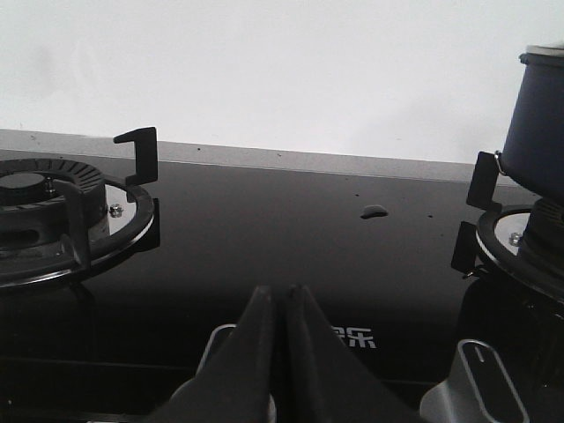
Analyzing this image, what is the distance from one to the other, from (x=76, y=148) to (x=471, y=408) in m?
0.50

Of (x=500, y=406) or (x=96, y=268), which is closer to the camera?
(x=500, y=406)

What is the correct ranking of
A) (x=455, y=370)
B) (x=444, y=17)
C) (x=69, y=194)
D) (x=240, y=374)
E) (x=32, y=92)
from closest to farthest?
(x=240, y=374) → (x=455, y=370) → (x=69, y=194) → (x=444, y=17) → (x=32, y=92)

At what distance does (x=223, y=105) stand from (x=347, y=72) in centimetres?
16.0

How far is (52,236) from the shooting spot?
29.6 cm

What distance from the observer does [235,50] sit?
52.6cm

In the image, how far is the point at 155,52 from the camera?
52.8 cm

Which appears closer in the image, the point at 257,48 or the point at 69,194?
the point at 69,194

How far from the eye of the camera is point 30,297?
0.26m

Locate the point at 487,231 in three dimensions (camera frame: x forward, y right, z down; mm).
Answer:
(346, 162, 29)

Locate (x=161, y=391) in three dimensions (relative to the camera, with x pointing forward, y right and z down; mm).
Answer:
(198, -55, 89)

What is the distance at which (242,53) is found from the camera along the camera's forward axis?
52.8 centimetres

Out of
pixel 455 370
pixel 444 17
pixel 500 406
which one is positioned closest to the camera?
pixel 500 406

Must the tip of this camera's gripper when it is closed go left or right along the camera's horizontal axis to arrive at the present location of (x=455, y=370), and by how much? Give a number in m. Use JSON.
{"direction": "right", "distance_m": 0.066}

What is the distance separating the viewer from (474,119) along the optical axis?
55.5 centimetres

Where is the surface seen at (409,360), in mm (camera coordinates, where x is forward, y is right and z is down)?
(224, 65, 85)

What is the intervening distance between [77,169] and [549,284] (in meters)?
0.36

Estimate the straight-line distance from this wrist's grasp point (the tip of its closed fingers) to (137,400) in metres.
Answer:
0.12

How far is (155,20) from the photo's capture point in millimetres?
514

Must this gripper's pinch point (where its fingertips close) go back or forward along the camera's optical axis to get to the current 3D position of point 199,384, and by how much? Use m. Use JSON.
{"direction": "back", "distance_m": 0.047}

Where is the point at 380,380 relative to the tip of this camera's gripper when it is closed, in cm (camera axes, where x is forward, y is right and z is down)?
(9.4, 4.7, 5.7)

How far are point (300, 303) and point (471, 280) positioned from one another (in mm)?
238

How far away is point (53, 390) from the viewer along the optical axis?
0.642ft

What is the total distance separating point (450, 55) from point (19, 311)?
50.5 cm

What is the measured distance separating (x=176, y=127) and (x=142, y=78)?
71 millimetres

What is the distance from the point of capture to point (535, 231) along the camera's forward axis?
1.068 feet

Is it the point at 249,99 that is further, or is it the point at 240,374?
the point at 249,99
